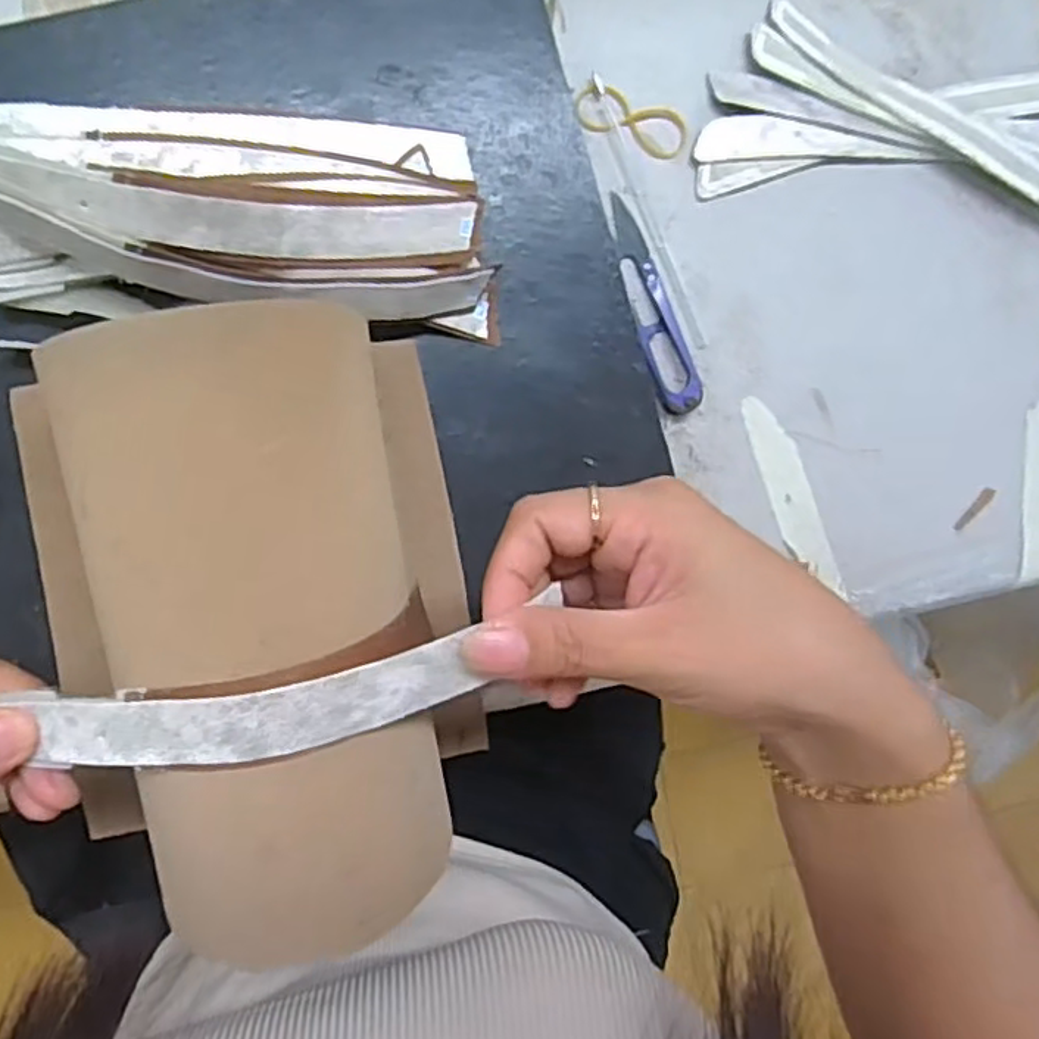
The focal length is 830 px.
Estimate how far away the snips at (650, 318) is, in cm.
37.1
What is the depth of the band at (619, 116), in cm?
37.1
